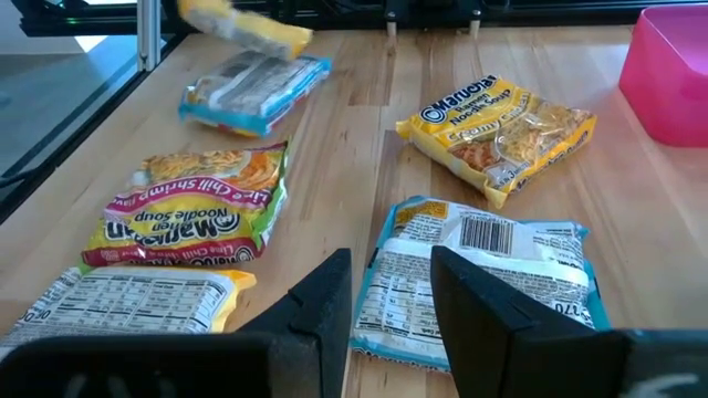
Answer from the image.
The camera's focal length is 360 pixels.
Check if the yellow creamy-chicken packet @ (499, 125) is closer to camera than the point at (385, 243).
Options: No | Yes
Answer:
No
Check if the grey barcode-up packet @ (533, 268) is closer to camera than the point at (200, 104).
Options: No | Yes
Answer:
Yes
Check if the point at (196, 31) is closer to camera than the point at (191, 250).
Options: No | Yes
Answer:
No
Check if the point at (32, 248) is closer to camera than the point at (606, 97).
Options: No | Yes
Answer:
Yes
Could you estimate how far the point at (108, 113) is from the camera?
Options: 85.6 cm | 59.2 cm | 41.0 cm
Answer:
41.0 cm
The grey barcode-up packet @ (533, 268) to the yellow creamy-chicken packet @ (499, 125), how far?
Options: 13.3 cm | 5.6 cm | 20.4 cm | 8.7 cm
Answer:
13.3 cm
